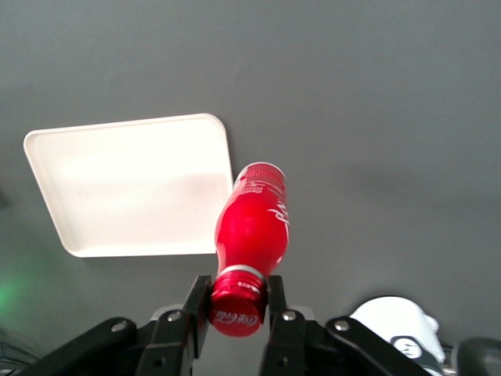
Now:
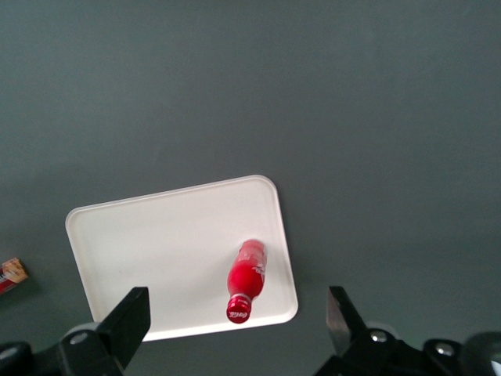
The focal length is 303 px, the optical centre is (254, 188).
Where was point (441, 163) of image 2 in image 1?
[389, 118]
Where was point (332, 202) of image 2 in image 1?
[278, 147]
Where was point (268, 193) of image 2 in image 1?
[216, 133]
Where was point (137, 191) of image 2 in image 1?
[91, 119]
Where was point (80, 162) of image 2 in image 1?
[31, 84]
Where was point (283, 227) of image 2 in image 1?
[231, 166]
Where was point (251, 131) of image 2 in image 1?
[202, 66]
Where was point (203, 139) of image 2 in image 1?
[153, 71]
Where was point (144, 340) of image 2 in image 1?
[104, 254]
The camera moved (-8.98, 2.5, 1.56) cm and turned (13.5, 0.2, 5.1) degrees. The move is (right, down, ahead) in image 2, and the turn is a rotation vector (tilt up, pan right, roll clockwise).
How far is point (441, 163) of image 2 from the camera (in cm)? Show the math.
In image 1: (389, 118)
Lens distortion: small
Corrected for the turn = (389, 118) rotated by (-13.5, -0.2, -5.1) degrees = (380, 179)
Parallax in x = 380 - 441 = -61 px
Pixels from centre = 380 - 254 = 126 px
Depth = (focal length · move right - pixels from centre · move ahead) / parallax = (303 · (-8.98) - 126 · 1.56) / (-61) = (-2720.94 - 196.56) / (-61) = -2917.5 / (-61) = 47.8 cm
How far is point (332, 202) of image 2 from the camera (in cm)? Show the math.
In image 1: (278, 147)
Lens distortion: small
Corrected for the turn = (278, 147) rotated by (-13.5, -0.2, -5.1) degrees = (276, 217)
Parallax in x = 276 - 332 = -56 px
Pixels from centre = 276 - 254 = 22 px
Depth = (focal length · move right - pixels from centre · move ahead) / parallax = (303 · (-8.98) - 22 · 1.56) / (-56) = (-2720.94 - 34.32) / (-56) = -2755.26 / (-56) = 49.2 cm
